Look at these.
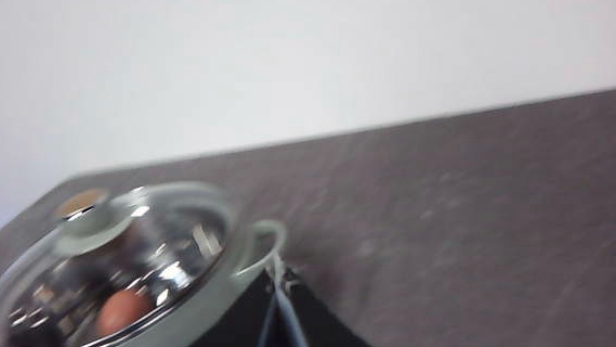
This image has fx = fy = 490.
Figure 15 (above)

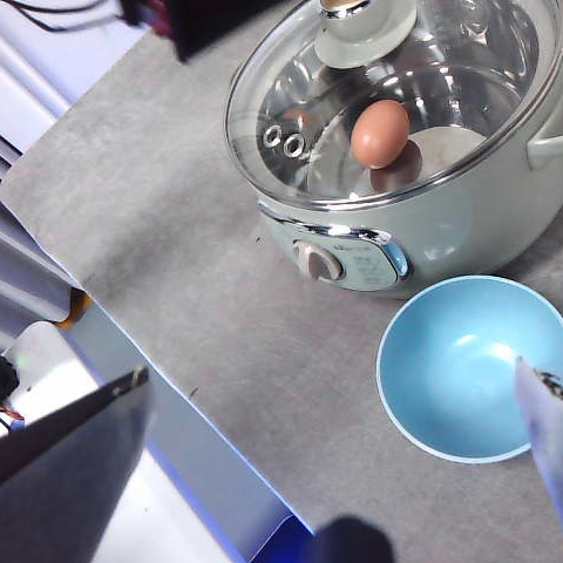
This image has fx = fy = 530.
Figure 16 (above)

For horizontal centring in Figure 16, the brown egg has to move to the left.
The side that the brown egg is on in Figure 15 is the left.
